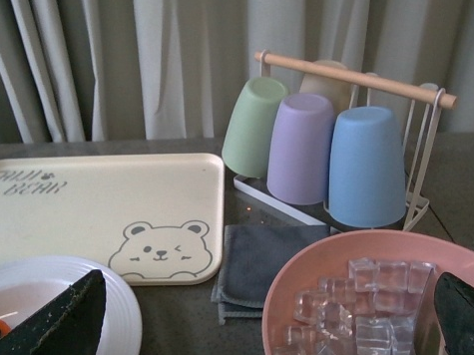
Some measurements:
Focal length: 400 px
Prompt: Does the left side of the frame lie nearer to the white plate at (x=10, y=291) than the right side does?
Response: yes

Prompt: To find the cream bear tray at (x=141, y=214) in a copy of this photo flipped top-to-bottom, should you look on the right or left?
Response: left

